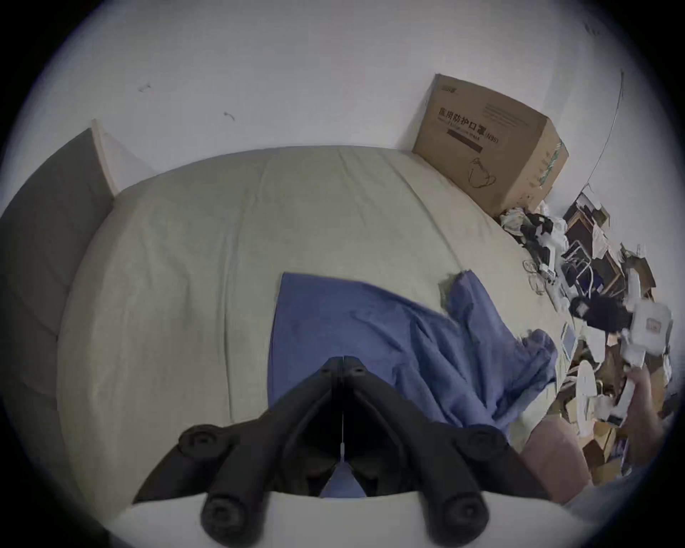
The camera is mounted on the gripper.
depth check: the spot at pixel x=431, y=316 vs the spot at pixel x=393, y=362, which is farther
spot at pixel x=431, y=316
Range to the spot at pixel x=505, y=386, in cm? Leave out the unit.
25.7
For this image, determine the depth of the spot at pixel x=184, y=162. Report lengths in cm. Leave out the unit.
58.0
is the camera less than 20 cm away from the spot at pixel x=379, y=283
(yes/no)
No.
How much more remote from the camera is the spot at pixel x=425, y=130 than the spot at pixel x=361, y=307, in cm? Leave out the unit.
51.0
